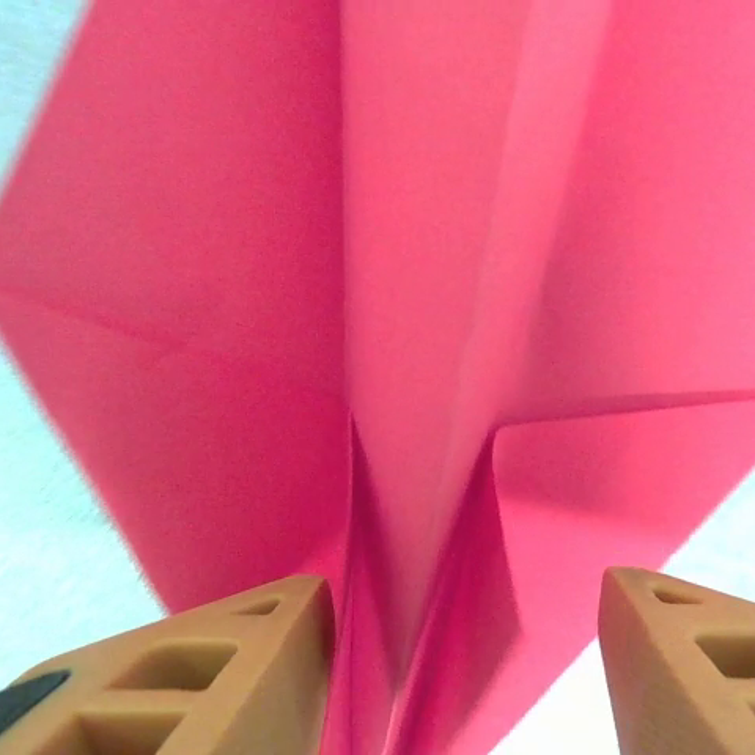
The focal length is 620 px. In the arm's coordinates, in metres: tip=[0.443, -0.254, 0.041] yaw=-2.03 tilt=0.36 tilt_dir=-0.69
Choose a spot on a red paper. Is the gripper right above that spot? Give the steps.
Red paper: at (416, 302)
Where the gripper would land: (455, 567)
Gap right in the image ~ -0.007 m
Gap up in the image ~ 0.045 m
Image right, in the arm's axes = (cos(yaw), sin(yaw)) = (cos(-2.03), sin(-2.03)) = (-0.443, -0.896)
Image up, in the arm's axes = (-sin(yaw), cos(yaw)) = (0.896, -0.443)
Move = gap right * image right + gap up * image up = -0.007 * (-0.443, -0.896) + 0.045 * (0.896, -0.443) = (0.043, -0.014) m
Goal = tip + move = (0.443, -0.254) + (0.043, -0.014) = (0.486, -0.268) m
Distance to move = sqrt(0.043**2 + (-0.014)**2) = 0.045 m
Lined up (within 0.02 m)? 0.045 >= 0.02, so no
